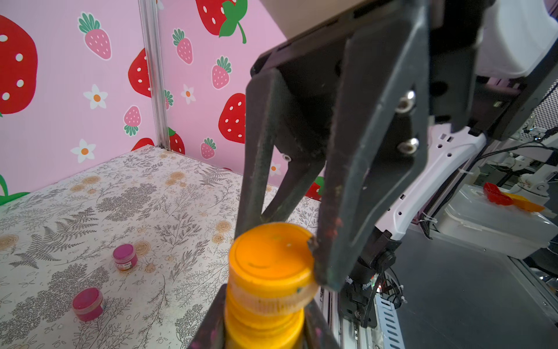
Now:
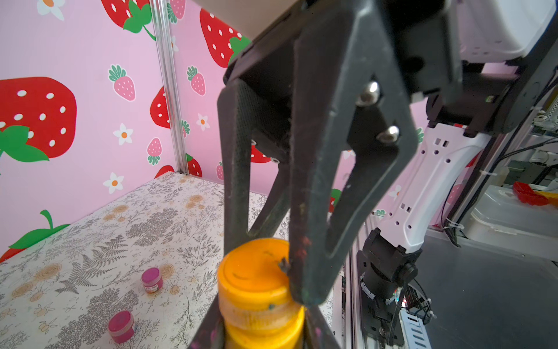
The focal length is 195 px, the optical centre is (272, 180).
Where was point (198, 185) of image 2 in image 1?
[180, 162]
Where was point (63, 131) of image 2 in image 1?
[20, 83]
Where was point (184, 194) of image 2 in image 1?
[164, 170]
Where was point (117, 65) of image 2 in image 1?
[90, 14]
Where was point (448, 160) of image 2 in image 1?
moved
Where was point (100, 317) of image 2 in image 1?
[63, 294]
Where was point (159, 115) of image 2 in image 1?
[139, 81]
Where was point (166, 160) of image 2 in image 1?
[145, 131]
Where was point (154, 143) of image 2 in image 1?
[132, 111]
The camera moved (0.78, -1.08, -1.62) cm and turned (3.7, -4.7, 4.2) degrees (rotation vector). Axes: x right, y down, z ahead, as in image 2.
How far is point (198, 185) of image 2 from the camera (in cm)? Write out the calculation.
Match in image 1: (180, 162)
Lens distortion: small
Corrected for the turn = (180, 162) rotated by (-3.7, 4.7, -4.2) degrees = (199, 181)
Shift in y = 181 - 185 = -4 px, too small to triangulate
Depth by eye ≈ 73.8 cm
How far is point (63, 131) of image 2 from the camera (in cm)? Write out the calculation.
Match in image 1: (20, 83)
Lens distortion: small
Corrected for the turn = (20, 83) rotated by (-3.7, 4.7, -4.2) degrees = (59, 122)
Shift in y = 122 - 131 = -9 px, too small to triangulate
Depth by eye ≈ 48.0 cm
